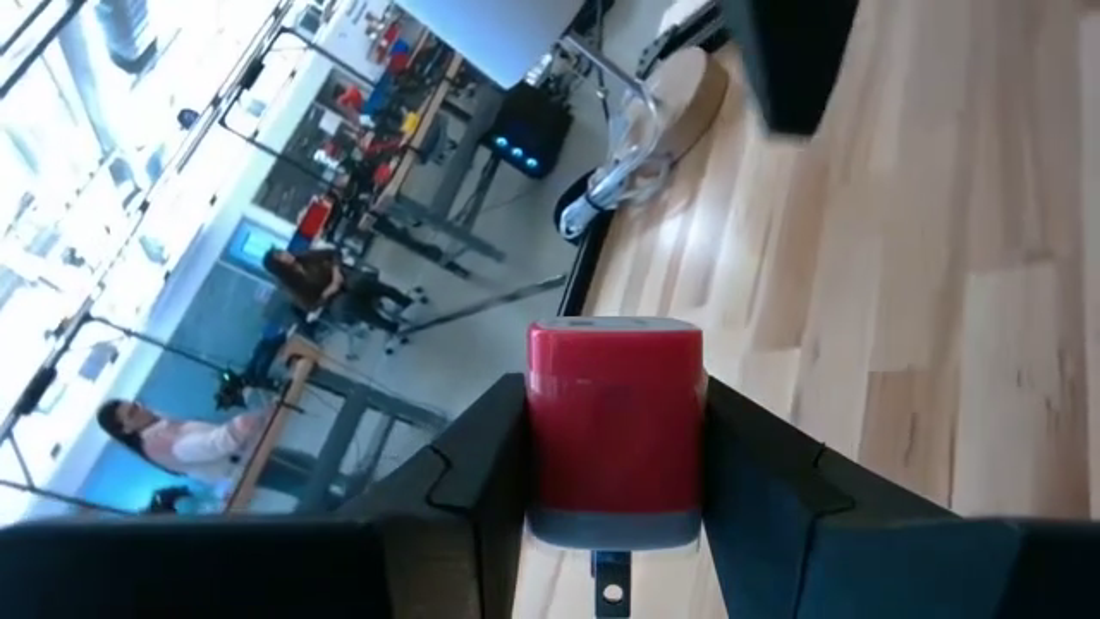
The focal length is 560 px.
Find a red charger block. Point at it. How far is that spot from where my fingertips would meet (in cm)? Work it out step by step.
Where the fingertips would meet: at (605, 411), depth ≈ 11.0 cm
Red charger block: at (616, 375), depth ≈ 8.3 cm
Ahead = object depth − fingertip depth = 8.3 − 11.0 = -2.7 cm
Right of the fingertips ≈ -0.1 cm
Down from the fingertips ≈ -1.0 cm
Straight-line distance = √(ahead² + right² + down²) = √((-2.7)² + (-0.1)² + (-1.0)²) = 2.9 cm
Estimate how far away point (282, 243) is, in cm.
385.8
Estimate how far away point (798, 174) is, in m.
0.413
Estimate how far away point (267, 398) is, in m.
3.395
